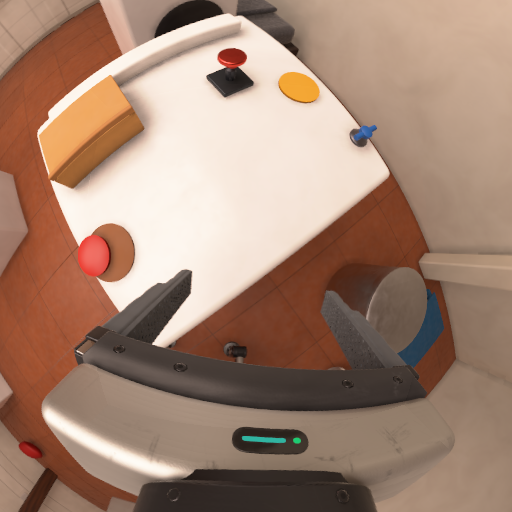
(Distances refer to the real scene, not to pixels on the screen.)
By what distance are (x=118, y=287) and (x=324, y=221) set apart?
0.378m

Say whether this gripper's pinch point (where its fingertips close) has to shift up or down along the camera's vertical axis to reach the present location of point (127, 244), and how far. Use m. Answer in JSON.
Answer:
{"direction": "up", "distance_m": 0.054}

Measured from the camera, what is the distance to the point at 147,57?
10.90 inches

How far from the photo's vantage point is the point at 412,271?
87.7cm

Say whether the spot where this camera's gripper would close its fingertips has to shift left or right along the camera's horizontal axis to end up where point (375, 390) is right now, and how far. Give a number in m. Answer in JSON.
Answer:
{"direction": "right", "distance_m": 0.041}

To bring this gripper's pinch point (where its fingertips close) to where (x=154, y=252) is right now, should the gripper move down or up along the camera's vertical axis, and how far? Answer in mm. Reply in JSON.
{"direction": "up", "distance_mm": 41}

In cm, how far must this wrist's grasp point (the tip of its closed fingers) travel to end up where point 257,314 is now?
106.5

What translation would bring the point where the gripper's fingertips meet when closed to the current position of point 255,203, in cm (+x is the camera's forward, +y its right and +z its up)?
(14.9, -0.3, 12.1)

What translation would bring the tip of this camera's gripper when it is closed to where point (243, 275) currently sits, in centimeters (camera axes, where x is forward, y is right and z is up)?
(14.9, -2.2, 0.3)

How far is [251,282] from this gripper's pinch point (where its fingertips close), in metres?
0.157

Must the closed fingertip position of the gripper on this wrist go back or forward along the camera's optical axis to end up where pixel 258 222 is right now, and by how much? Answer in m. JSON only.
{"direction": "forward", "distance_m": 0.151}

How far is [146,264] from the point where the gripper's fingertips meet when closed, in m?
0.221

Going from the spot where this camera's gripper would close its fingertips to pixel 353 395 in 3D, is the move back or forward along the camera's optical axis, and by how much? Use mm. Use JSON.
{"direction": "back", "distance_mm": 147}

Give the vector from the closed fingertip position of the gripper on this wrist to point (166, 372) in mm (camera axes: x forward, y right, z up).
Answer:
(-146, -31, -2)

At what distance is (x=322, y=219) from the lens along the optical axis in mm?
373

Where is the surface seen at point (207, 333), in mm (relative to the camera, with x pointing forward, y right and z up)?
(1186, -278, -444)

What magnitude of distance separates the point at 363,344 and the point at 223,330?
117.2 cm

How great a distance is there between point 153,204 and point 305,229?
0.260 m

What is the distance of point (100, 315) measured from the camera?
1079 millimetres

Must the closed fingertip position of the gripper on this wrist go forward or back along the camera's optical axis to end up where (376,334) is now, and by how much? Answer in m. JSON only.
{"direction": "back", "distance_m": 0.083}
